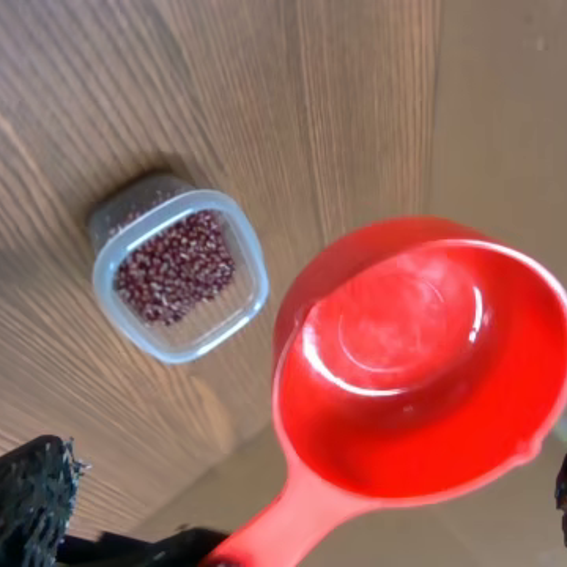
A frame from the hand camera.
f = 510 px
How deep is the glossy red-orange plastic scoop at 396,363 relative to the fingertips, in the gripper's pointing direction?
1.8 inches
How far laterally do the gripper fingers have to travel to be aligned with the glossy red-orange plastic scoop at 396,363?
right: 0.8 inches
